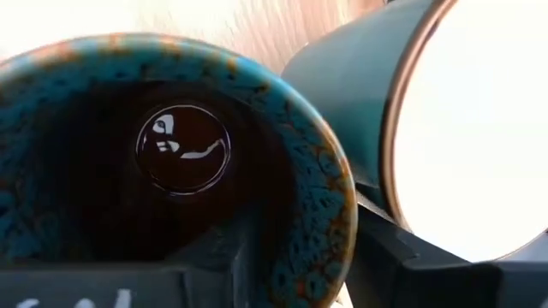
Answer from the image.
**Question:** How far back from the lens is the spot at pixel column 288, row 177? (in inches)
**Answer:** 4.1

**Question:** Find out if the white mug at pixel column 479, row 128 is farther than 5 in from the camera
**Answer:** No.

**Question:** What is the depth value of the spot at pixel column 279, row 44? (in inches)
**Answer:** 7.2

